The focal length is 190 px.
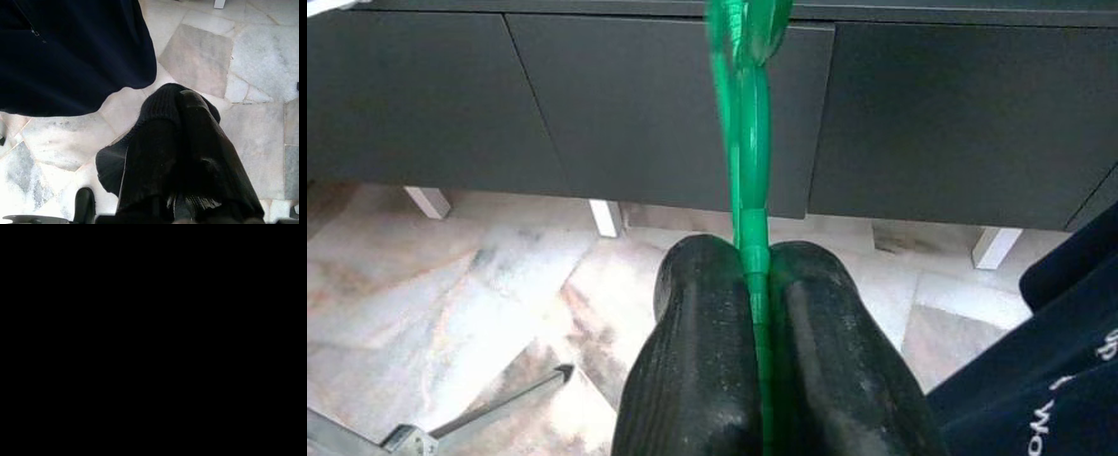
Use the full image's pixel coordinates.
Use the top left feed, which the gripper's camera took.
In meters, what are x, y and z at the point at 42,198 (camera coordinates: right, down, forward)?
(-0.360, 0.297, 0.627)

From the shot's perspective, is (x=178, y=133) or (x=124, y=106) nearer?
(x=178, y=133)

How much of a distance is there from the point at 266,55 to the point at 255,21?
155 millimetres

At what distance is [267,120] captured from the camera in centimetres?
62.5

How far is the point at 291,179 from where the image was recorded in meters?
0.570

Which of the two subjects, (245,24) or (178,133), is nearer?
(178,133)

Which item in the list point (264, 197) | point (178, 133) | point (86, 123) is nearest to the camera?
point (178, 133)

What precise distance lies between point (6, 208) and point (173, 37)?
0.856 meters

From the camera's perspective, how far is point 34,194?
2.078 feet

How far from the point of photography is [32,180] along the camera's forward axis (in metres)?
0.647

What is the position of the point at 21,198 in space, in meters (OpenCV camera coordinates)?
(-0.435, 0.301, 0.635)

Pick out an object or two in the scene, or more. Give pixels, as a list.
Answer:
- black cloth (112, 163)

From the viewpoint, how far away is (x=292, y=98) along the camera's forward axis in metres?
0.637

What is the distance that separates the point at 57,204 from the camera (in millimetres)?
617

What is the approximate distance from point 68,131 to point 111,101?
189 mm

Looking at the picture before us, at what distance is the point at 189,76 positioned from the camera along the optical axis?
690 mm

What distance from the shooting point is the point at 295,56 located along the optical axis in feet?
2.240

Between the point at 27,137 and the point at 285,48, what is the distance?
1014 millimetres
